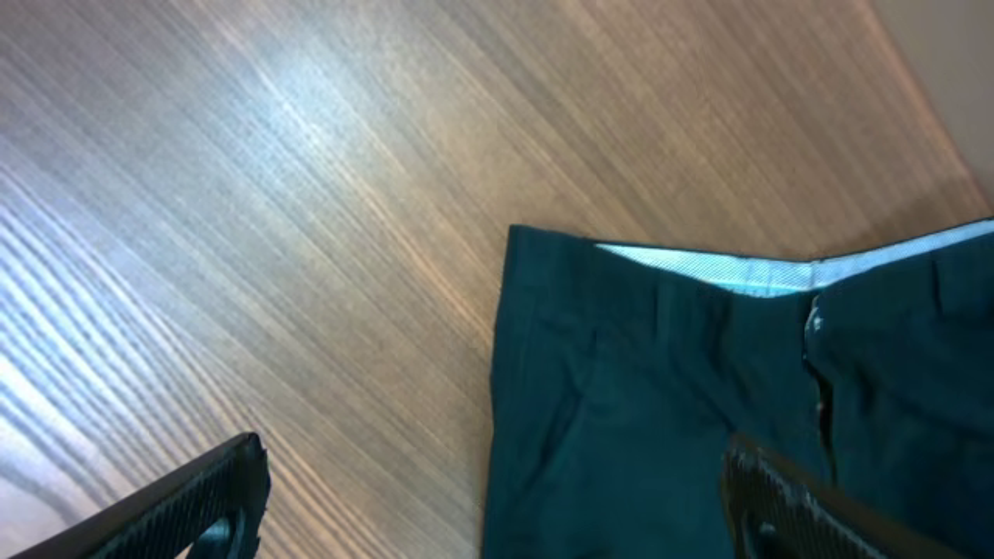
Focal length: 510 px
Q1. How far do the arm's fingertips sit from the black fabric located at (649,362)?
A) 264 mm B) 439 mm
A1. A)

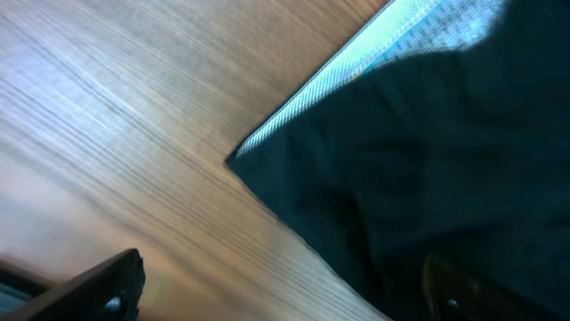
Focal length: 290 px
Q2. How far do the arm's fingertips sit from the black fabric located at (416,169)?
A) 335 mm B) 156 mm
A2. B)

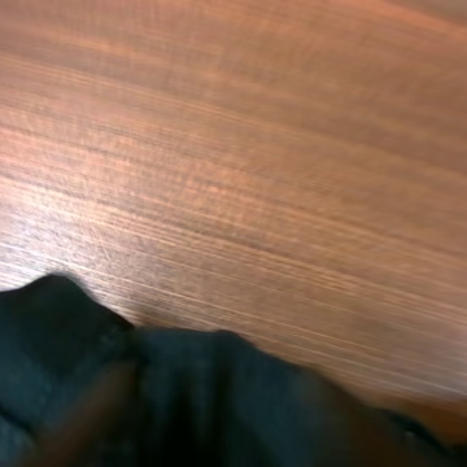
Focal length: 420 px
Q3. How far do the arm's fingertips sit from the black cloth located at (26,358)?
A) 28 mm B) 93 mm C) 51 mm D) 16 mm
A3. B)

